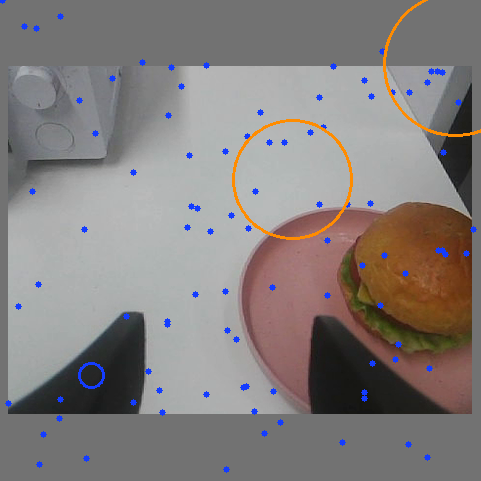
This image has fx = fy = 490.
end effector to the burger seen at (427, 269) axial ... 194 mm
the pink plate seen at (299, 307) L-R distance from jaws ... right: 60 mm
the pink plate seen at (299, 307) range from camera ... 401 mm
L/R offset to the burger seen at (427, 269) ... right: 136 mm
